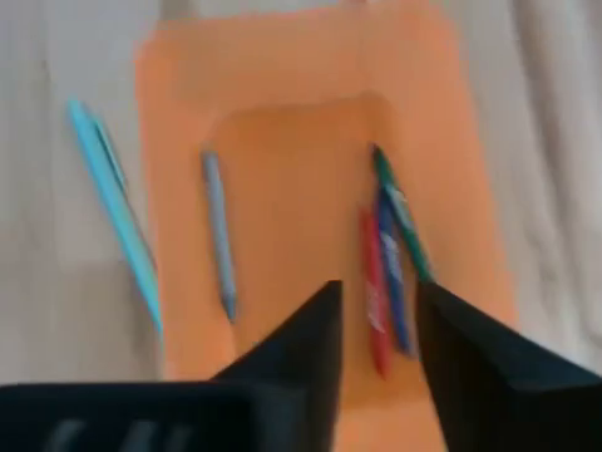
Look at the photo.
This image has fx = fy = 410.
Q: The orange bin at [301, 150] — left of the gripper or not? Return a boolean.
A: true
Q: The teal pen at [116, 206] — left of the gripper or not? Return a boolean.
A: true
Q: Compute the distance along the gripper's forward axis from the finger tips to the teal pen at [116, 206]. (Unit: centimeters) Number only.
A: 10.0
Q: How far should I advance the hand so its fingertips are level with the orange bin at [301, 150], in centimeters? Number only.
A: 12.2
